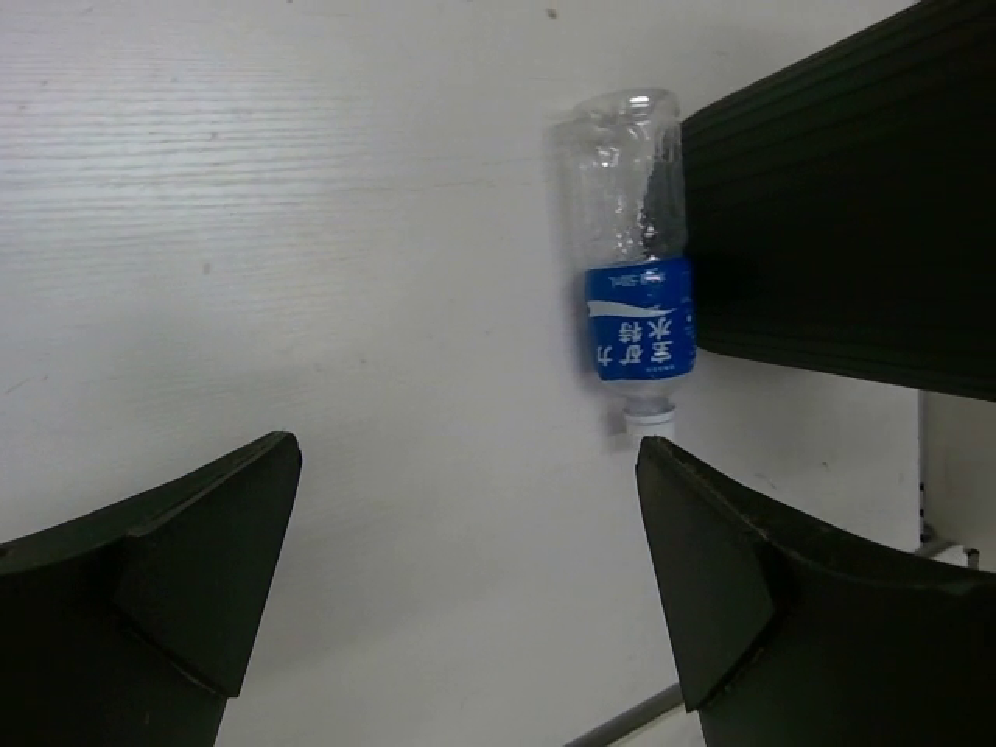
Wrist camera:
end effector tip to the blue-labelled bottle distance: 0.23m.
